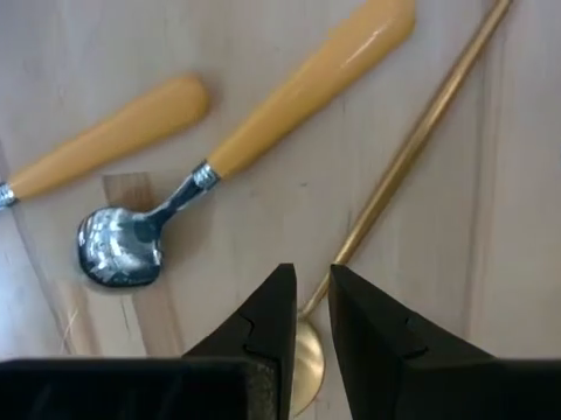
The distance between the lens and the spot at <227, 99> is 155 millimeters.
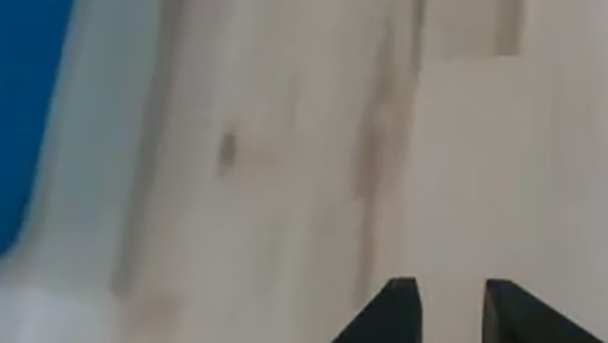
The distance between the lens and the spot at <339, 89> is 317 millimeters.
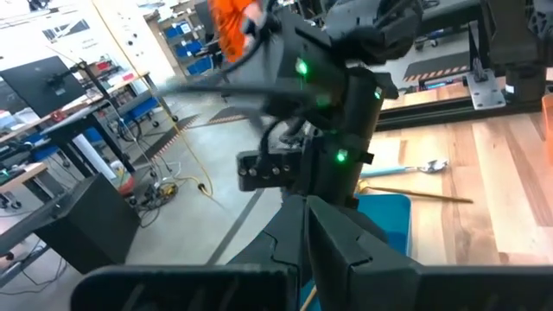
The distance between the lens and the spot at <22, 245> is 2518 millimeters.
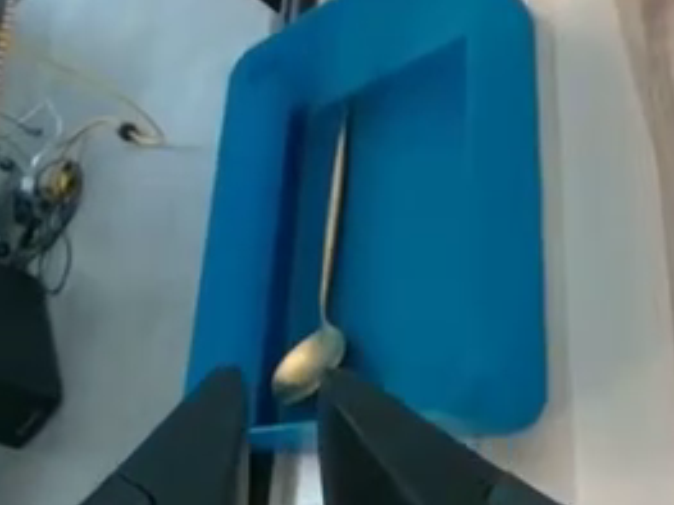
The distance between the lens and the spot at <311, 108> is 568 millimeters.
